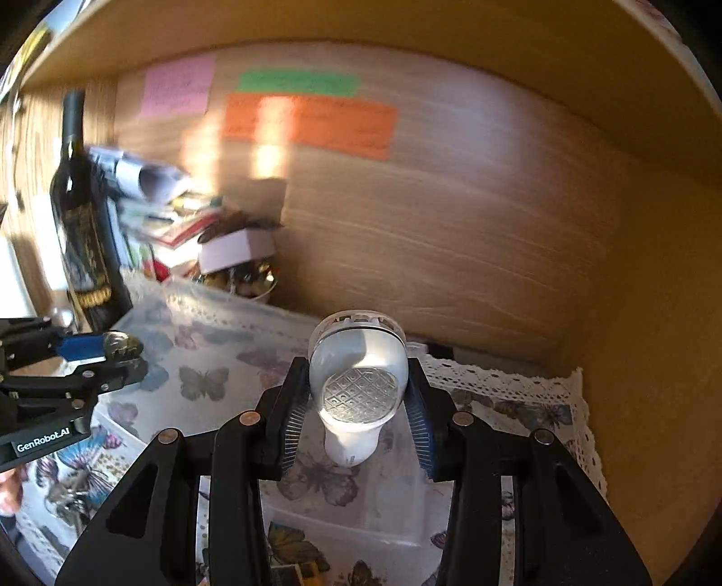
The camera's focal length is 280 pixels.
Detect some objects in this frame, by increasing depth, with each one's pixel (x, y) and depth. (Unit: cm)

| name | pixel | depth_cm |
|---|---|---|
| translucent plastic container | [381, 498] | 17.7 |
| green paper note | [274, 81] | 23.1 |
| orange paper note | [361, 128] | 25.1 |
| butterfly print cloth | [211, 354] | 26.1 |
| white small box | [238, 247] | 27.4 |

